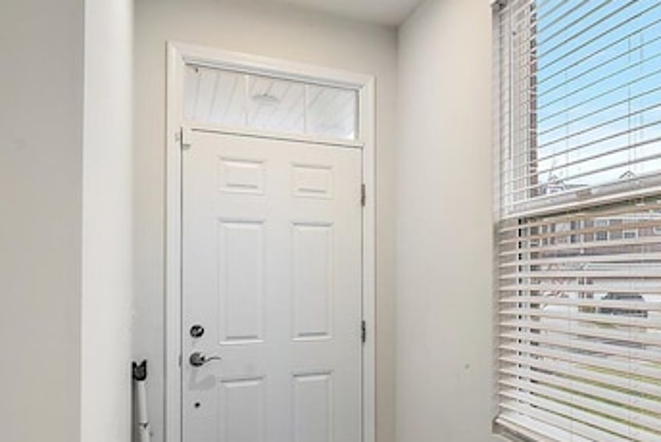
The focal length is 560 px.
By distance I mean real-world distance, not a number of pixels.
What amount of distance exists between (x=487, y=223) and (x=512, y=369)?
1.95 feet

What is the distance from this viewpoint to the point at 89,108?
1242 millimetres

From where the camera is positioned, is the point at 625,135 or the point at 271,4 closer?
the point at 625,135

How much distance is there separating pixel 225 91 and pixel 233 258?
865 millimetres

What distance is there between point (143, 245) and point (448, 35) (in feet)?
5.75

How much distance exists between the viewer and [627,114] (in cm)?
153

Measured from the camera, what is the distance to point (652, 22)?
1.47m

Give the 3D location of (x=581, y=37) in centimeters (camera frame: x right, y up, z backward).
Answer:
(83, 60, -177)

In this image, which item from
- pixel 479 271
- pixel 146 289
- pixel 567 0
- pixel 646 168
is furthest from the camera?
pixel 146 289

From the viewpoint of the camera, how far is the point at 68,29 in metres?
1.17

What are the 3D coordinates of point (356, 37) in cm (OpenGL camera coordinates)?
(18, 101, -327)

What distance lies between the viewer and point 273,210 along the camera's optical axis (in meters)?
3.05

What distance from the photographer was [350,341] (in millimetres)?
3082

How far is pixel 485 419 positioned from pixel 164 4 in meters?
2.48

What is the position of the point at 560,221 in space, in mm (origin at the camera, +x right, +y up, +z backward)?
(781, 0, -1786)

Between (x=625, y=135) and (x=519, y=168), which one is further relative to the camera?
(x=519, y=168)

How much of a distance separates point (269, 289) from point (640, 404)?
6.56 feet

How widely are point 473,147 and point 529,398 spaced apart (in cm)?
108

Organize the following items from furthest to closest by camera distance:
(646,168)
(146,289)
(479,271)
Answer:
(146,289) → (479,271) → (646,168)

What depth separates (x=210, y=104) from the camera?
3.09 metres

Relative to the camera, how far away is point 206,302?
2920 mm

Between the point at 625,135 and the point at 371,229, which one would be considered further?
the point at 371,229

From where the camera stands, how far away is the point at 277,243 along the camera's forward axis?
3.04 m
